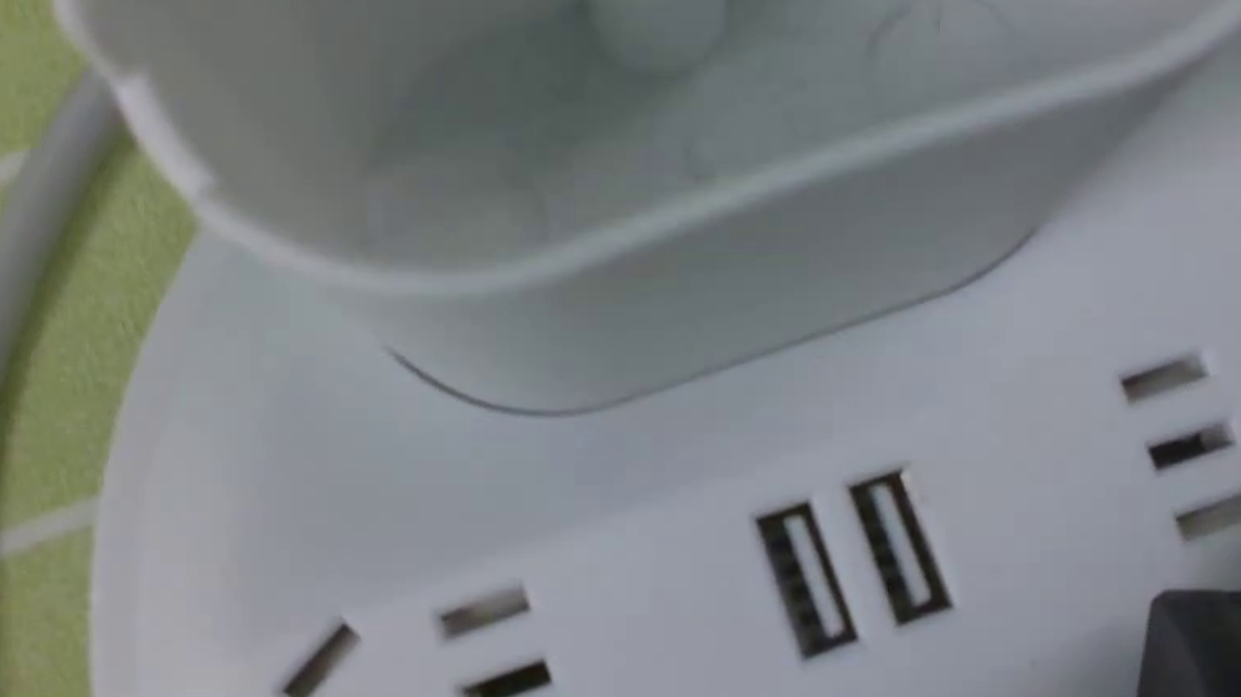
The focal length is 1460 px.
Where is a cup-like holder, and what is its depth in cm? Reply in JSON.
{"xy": [639, 285], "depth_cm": 8.2}
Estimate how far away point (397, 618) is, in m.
0.123
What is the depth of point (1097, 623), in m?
0.125
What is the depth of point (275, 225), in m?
0.078
